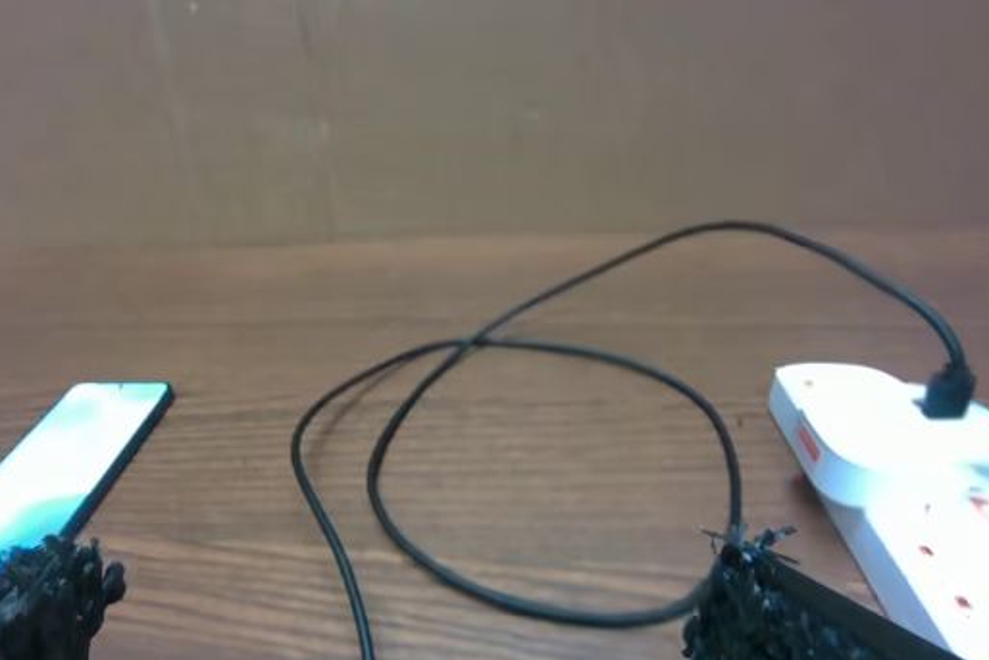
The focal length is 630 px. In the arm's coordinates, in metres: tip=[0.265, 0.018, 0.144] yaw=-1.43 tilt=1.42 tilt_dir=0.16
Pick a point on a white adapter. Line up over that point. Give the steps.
White adapter: pixel (905, 470)
Going straight down, the gripper lands: below the image
Gap right in the image ≈ 0.185 m
Gap up in the image ≈ 0.118 m
Image right, in the arm's axes = (cos(yaw), sin(yaw)) = (cos(-1.43), sin(-1.43)) = (0.140, -0.990)
Image up, in the arm's axes = (-sin(yaw), cos(yaw)) = (0.990, 0.140)
Move = gap right × image right + gap up × image up = 0.185 × (0.140, -0.990) + 0.118 × (0.990, 0.140) = (0.143, -0.167) m
Goal = tip + move = (0.265, 0.018) + (0.143, -0.167) = (0.408, -0.149) m
Distance to move = √(0.143² + (-0.167)²) = 0.220 m
Lined up before the move (within 0.02 m)? 0.220 ≥ 0.02, so no
